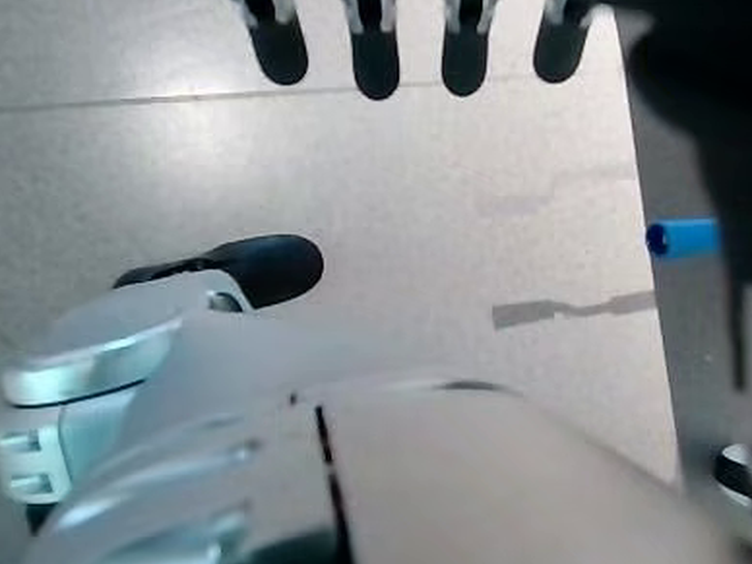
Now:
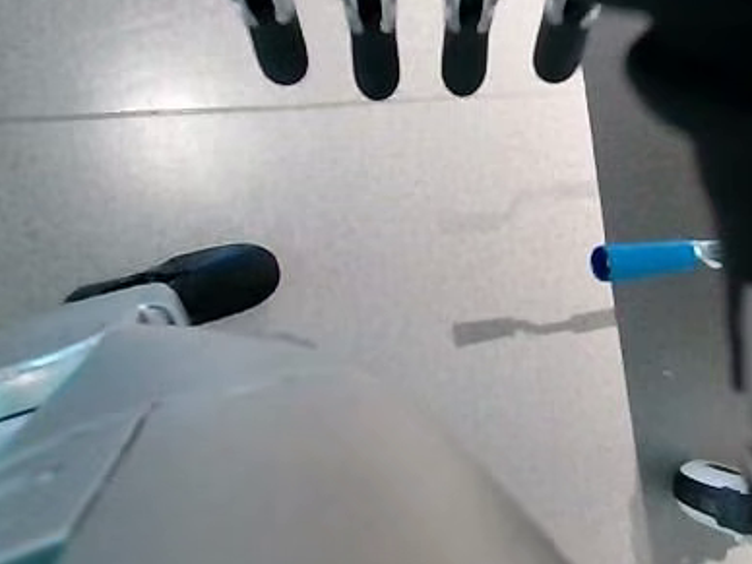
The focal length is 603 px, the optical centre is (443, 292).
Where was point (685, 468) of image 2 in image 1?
[727, 451]
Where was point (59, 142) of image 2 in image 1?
[105, 127]
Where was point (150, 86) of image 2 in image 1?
[191, 71]
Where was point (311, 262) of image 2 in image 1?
[351, 246]
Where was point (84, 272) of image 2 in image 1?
[132, 256]
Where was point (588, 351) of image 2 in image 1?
[627, 334]
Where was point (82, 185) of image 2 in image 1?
[128, 170]
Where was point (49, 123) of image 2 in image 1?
[95, 109]
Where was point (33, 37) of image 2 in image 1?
[78, 24]
